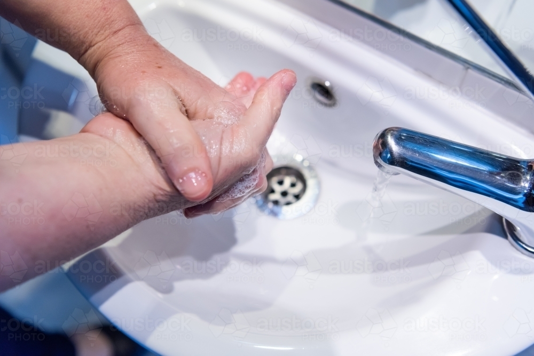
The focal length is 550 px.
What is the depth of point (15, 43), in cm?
53.2
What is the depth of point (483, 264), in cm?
39.6
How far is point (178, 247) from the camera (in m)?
0.471
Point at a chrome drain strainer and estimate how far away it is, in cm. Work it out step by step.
Location: (290, 188)
Opposite edges: (275, 215), (305, 159)
Apparent span = √((305 - 275)² + (215 - 159)²) = 64 px
True span ≈ 6.2 cm
Depth = focal length · true span / apparent span = 550 · 6.2 / 64 = 53.3 cm
